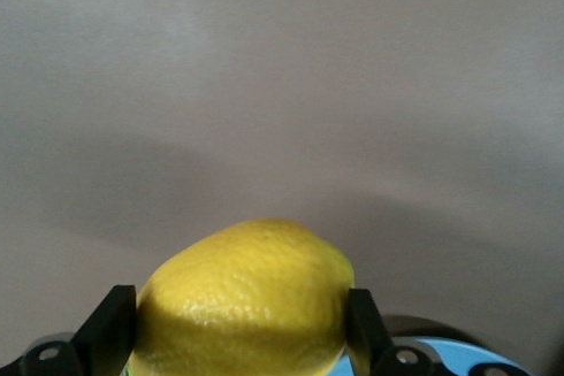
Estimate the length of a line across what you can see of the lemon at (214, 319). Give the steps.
True size: about 6.5 cm
Edge pixels: (138, 319), (344, 319)
Size in the image = 344 - 138 = 206 px
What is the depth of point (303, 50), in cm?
28.4
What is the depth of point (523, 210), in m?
0.287
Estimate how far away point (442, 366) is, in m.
0.109
